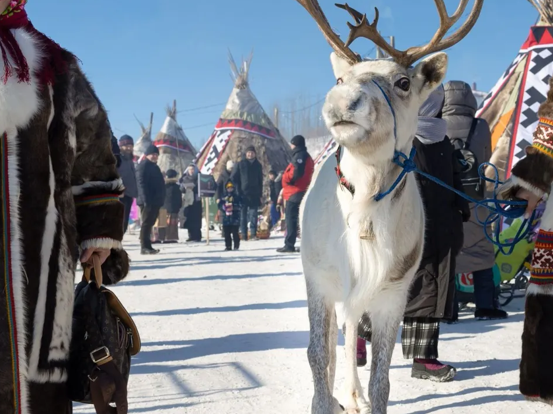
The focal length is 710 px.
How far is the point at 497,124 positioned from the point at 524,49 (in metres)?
1.47

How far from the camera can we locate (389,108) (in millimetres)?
2962

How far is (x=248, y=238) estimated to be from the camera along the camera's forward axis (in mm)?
19168

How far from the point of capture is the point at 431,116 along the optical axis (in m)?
4.13

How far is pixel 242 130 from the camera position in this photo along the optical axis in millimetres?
26960

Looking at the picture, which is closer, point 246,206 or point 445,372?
point 445,372

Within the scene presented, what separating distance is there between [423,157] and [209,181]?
14500 mm

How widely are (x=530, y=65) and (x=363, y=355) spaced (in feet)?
27.2

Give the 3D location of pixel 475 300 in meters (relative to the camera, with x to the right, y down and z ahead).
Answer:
(1.87, 0.89, 6.52)

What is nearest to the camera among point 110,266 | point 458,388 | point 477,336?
point 110,266

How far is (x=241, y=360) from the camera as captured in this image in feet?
16.5

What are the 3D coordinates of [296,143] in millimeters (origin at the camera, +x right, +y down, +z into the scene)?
(392, -1208, 13449)

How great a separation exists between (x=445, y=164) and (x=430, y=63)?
3.95 feet

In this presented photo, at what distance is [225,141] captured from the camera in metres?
26.7

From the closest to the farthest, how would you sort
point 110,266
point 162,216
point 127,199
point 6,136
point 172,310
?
1. point 6,136
2. point 110,266
3. point 172,310
4. point 127,199
5. point 162,216

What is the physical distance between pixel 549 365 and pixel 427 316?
5.96 ft

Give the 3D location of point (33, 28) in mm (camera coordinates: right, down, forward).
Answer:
(-777, -579, 2374)

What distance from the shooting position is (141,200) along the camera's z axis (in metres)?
14.2

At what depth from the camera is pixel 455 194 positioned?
14.0 ft

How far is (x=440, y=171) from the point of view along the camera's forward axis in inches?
170

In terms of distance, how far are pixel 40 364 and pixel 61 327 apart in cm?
12

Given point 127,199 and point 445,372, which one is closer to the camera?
point 445,372
